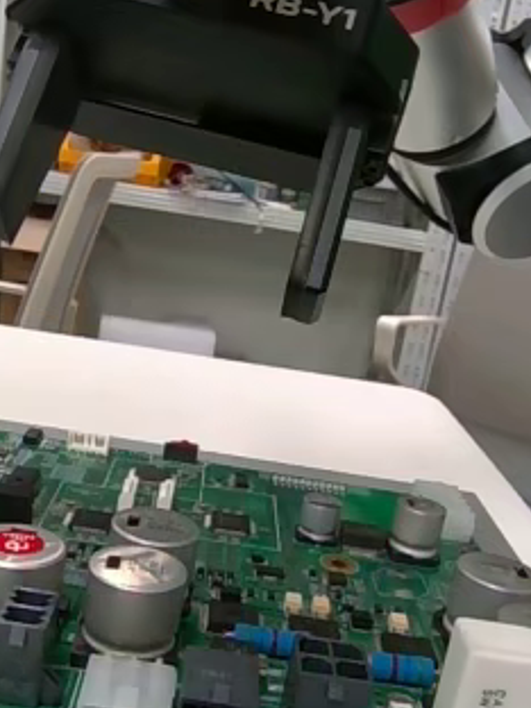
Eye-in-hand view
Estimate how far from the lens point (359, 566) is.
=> 21.4 cm
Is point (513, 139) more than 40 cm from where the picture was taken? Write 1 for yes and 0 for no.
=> 1
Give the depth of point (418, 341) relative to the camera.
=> 224.5 cm
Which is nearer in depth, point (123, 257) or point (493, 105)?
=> point (493, 105)
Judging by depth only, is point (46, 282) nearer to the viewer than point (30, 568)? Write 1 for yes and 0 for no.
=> 0
